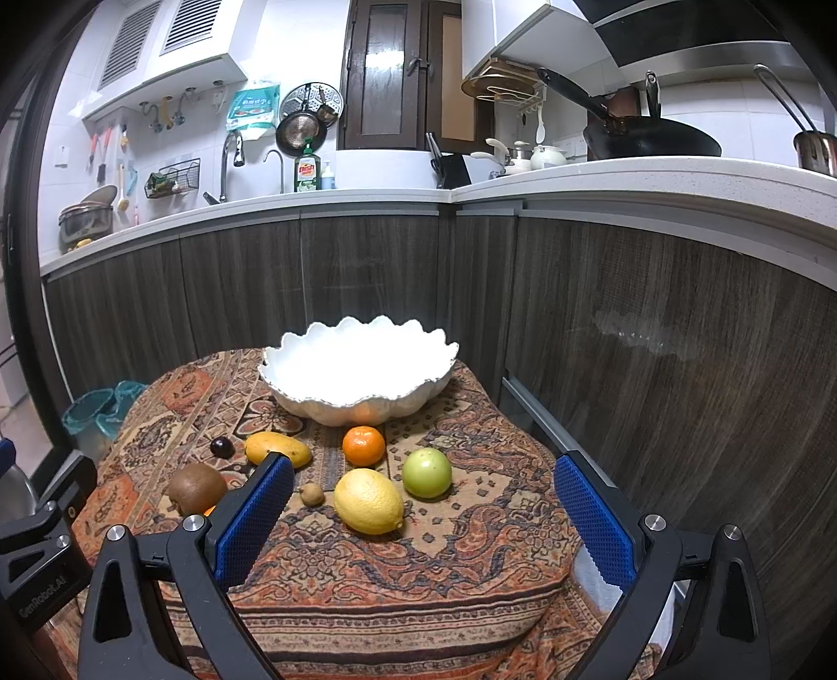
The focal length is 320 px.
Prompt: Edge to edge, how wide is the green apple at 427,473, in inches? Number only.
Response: 1.8

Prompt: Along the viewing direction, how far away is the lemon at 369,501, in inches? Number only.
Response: 9.1

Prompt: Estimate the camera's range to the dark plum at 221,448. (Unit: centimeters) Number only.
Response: 31.2

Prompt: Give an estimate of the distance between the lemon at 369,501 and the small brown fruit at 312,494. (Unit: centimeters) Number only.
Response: 7.1

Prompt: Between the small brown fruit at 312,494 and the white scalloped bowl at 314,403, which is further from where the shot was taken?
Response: white scalloped bowl

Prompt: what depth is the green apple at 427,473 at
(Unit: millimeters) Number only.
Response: 277

